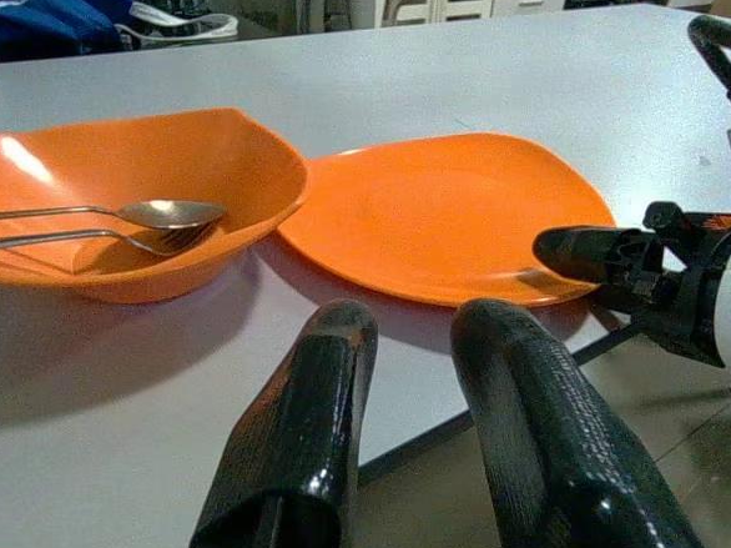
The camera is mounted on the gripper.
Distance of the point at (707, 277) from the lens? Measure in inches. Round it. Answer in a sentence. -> From the viewpoint of this photo, the point at (707, 277) is 8 in away.
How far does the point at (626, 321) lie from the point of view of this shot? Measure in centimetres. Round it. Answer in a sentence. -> From the lens, the point at (626, 321) is about 28 cm away.
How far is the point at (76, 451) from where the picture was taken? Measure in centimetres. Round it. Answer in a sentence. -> From the viewpoint of this photo, the point at (76, 451) is 21 cm away.
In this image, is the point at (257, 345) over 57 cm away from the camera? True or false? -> False
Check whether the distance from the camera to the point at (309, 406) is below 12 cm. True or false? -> True
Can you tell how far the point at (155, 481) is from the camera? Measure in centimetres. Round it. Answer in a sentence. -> The estimated depth of the point at (155, 481) from the camera is 20 cm.
